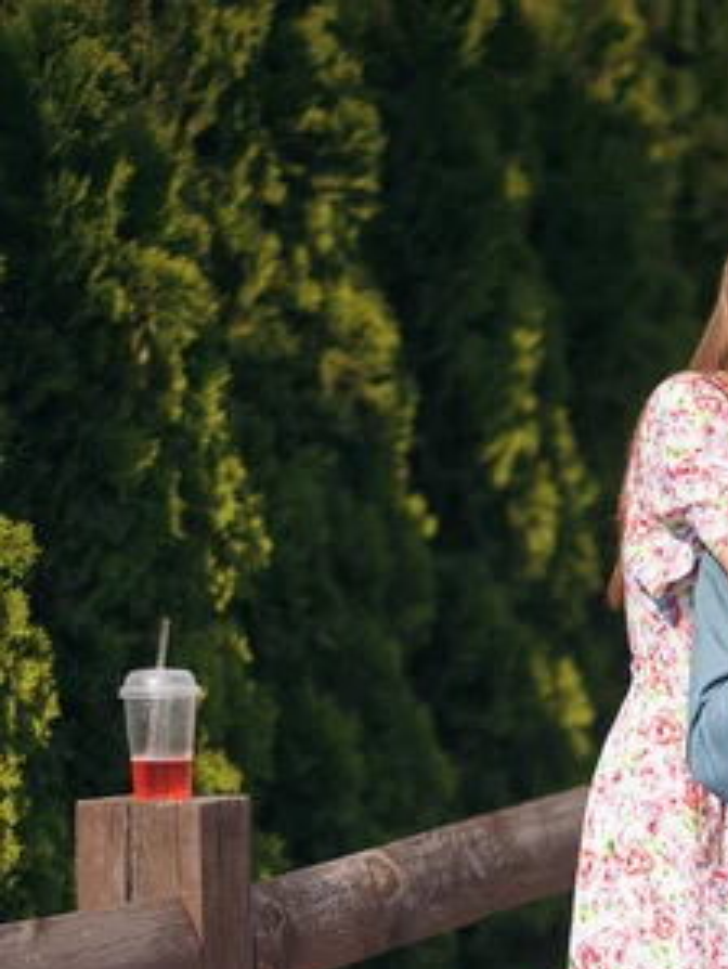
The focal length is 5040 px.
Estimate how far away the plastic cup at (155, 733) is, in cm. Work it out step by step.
Endpoints: (160, 666), (160, 801)
Real size ≈ 18.1 cm
Size in the image = 801 - 666 = 135 px
Distance from the camera = focal length * real size / size in the image = 5040 * 18.1 / 135 = 675.7 cm
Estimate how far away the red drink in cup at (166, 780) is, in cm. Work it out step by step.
Endpoints: (131, 780), (194, 781)
Real size ≈ 8.5 cm
Size in the image = sqrt((194 - 131)^2 + (781 - 780)^2) = 63 px
Distance from the camera = focal length * real size / size in the image = 5040 * 8.5 / 63 = 680.0 cm
